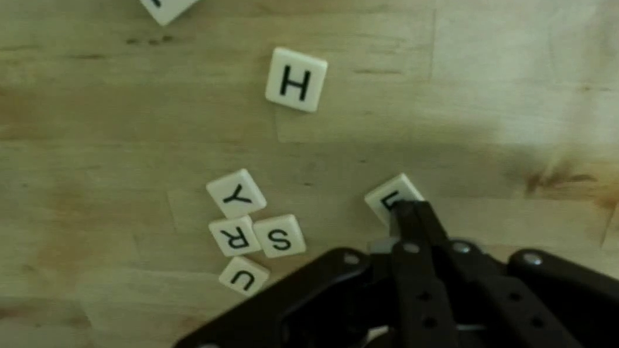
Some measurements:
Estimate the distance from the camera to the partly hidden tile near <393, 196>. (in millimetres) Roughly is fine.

~172 millimetres

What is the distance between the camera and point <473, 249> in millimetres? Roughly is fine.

~124 millimetres

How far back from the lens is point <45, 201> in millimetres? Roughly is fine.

~199 millimetres

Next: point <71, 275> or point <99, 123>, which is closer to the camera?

point <99, 123>

